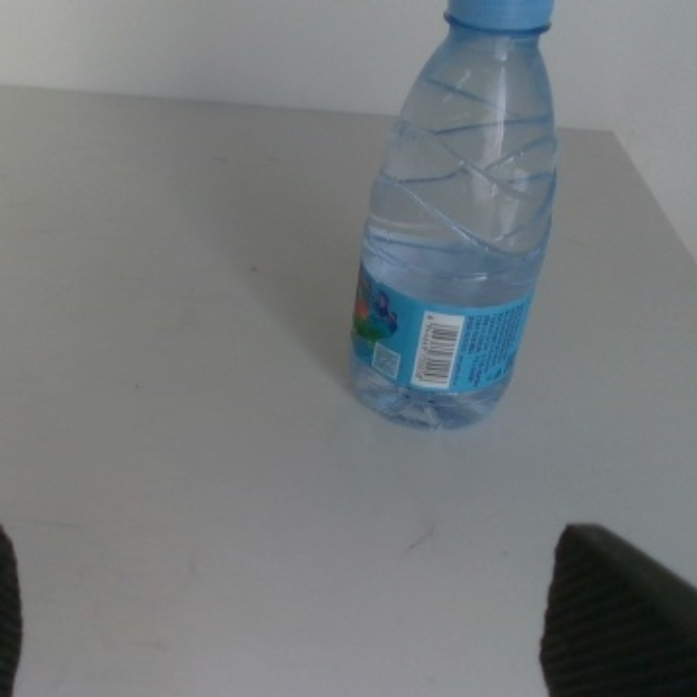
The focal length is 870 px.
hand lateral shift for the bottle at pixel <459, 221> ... right: 2.5 in
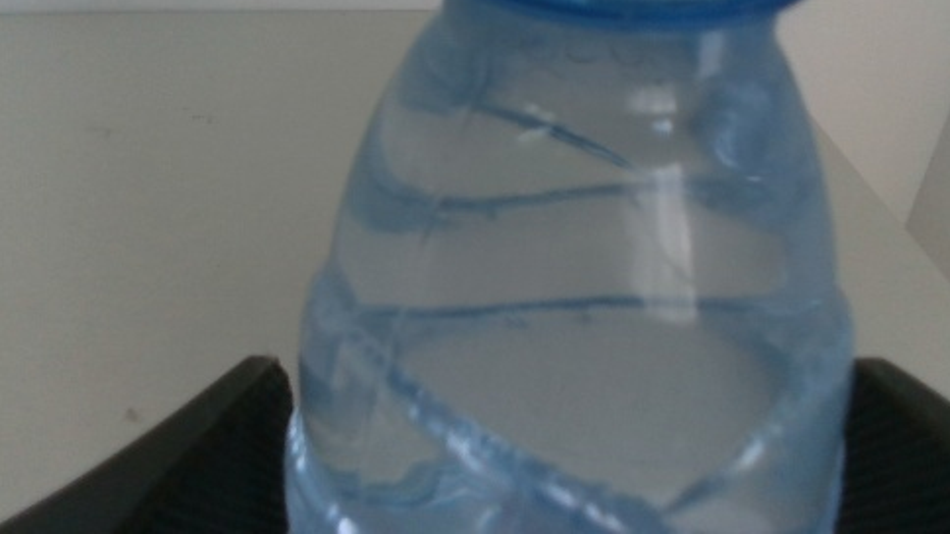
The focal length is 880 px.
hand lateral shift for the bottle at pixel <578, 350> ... right: 0.4 in
